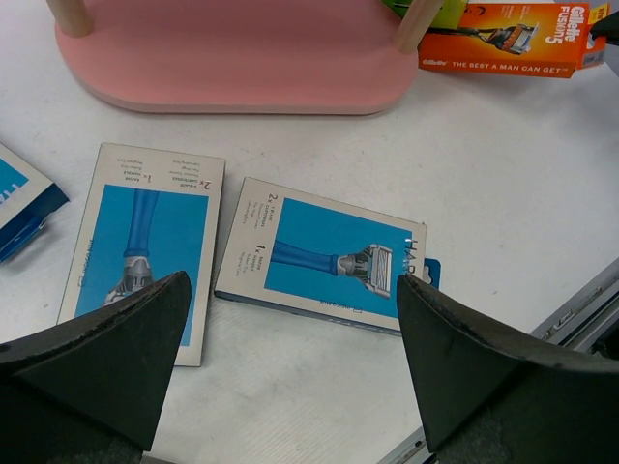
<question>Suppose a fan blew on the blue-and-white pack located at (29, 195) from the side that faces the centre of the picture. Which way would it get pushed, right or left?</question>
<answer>left</answer>
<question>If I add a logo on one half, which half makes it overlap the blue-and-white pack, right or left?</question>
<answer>left</answer>
